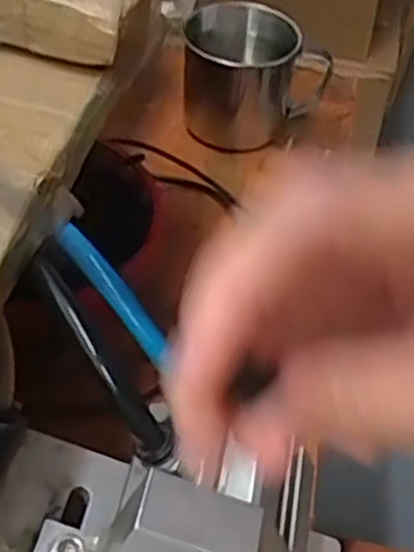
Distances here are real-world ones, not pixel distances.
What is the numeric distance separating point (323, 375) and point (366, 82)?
135.2cm

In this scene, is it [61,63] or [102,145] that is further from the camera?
[102,145]

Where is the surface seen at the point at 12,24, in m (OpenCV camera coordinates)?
(-0.071, -0.092, 0.287)

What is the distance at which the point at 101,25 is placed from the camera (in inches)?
10.96

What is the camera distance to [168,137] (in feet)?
1.70

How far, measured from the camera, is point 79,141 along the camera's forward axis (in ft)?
0.88

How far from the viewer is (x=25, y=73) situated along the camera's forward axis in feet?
0.95

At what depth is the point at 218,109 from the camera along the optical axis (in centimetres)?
50.6

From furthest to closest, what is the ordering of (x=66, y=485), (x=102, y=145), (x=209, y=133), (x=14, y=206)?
1. (x=209, y=133)
2. (x=102, y=145)
3. (x=66, y=485)
4. (x=14, y=206)

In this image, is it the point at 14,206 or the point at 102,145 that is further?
the point at 102,145

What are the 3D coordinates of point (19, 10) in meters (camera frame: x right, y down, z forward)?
(-0.067, -0.096, 0.284)

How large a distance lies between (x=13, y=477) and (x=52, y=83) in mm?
144

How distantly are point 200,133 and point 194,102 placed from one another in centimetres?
2.1

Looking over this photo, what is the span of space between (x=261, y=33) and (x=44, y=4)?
0.829ft

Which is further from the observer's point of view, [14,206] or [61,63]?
[61,63]

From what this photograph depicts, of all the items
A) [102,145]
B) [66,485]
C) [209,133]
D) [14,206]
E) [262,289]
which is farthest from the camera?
[209,133]

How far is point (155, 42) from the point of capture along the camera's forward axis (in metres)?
0.35

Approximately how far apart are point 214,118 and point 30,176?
0.909 ft

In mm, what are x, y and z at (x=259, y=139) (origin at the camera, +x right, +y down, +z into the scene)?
(35, -90, 506)

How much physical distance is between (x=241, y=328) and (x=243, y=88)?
1.247 feet

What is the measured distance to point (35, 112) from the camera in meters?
0.27

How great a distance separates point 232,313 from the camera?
13.4 cm

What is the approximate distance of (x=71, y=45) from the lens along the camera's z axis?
288 mm
